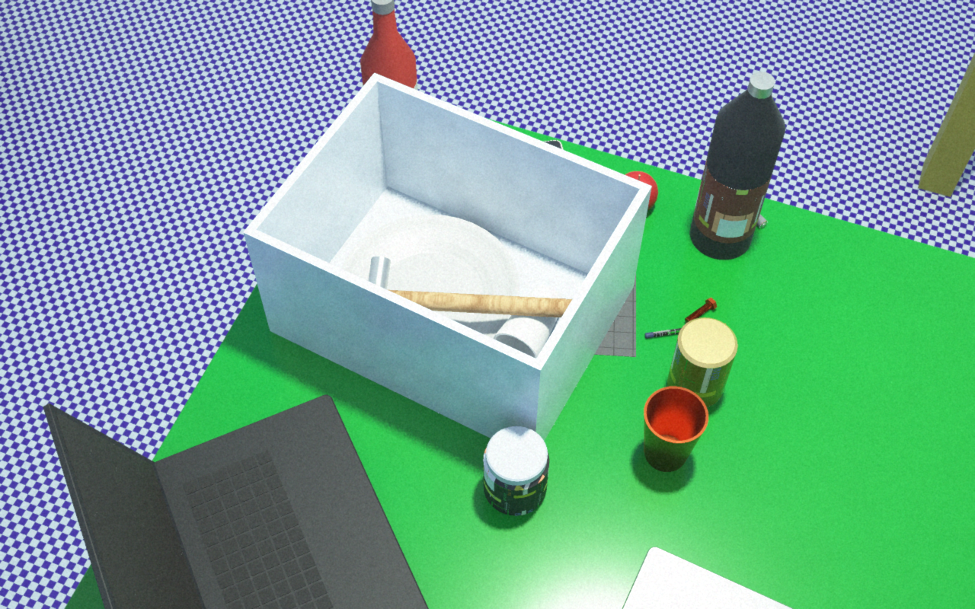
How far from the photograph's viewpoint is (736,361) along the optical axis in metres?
1.615

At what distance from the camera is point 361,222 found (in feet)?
5.700

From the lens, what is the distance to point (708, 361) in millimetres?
1487

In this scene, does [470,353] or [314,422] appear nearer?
[470,353]

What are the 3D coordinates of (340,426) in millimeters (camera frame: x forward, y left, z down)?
(1545, 186, 155)

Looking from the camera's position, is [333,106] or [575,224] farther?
[333,106]

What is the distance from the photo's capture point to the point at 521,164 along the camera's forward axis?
5.169 ft

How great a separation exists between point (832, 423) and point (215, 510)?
0.786 m

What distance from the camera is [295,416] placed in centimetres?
155.3

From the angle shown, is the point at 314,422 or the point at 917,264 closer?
the point at 314,422

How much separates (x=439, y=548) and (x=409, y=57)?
65.6 centimetres

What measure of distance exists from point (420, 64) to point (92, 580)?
1949 mm

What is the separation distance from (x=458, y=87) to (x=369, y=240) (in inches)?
57.46

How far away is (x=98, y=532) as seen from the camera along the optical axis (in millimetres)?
1265

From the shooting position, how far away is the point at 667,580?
4.702 ft

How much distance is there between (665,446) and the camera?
1.451 metres

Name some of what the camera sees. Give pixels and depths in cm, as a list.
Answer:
- bottle (738, 171): 155.0 cm
- cup (672, 422): 152.8 cm

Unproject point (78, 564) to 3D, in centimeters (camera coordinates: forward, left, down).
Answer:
(236.8, 79.6, 50.7)
